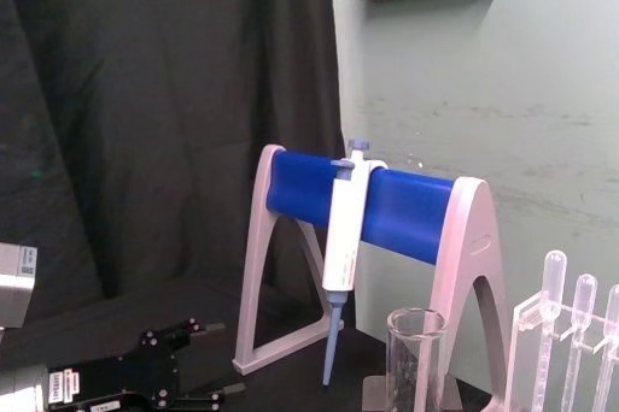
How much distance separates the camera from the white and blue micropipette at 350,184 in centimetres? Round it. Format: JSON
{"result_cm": 41}
